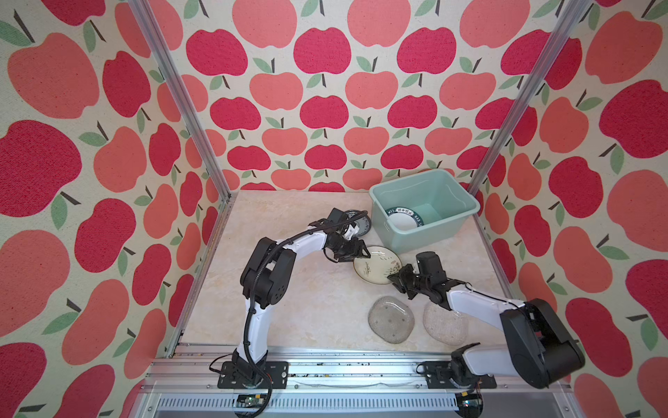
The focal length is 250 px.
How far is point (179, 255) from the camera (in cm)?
88.9
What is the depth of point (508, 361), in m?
0.51
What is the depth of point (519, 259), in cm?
93.2
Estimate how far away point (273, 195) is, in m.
1.25
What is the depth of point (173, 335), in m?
0.88
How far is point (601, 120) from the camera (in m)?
0.65
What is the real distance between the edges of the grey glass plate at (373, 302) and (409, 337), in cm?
15.2
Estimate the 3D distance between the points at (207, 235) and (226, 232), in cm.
10.3
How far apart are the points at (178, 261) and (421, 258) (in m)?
0.81
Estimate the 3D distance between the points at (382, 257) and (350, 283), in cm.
15.6
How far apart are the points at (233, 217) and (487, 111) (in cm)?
112.9
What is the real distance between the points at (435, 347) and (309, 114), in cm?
92.5
